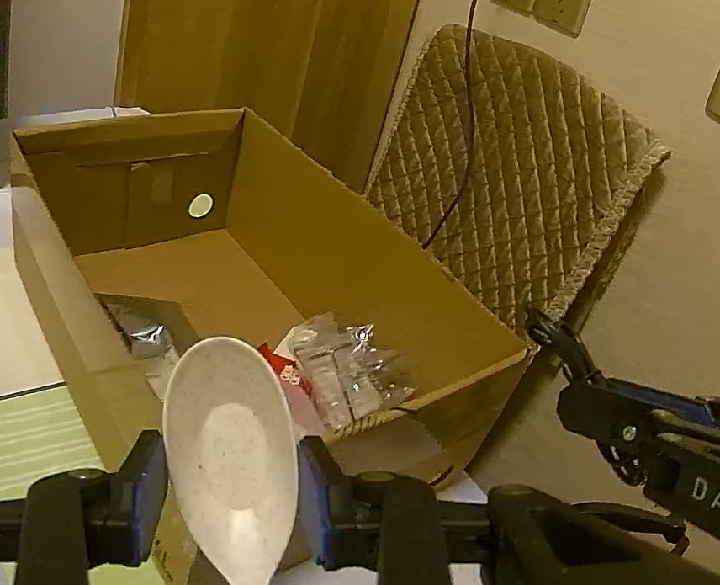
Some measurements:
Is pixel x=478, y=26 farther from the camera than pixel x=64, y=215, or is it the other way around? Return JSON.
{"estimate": "pixel x=478, y=26"}
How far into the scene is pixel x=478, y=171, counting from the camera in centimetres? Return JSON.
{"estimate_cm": 89.6}
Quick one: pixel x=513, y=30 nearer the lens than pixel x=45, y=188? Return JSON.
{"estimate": false}
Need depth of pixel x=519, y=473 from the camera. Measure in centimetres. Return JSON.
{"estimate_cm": 102.1}
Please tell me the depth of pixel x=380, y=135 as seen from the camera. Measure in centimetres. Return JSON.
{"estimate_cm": 113.1}
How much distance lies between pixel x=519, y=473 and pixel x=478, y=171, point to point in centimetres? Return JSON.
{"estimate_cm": 50.3}
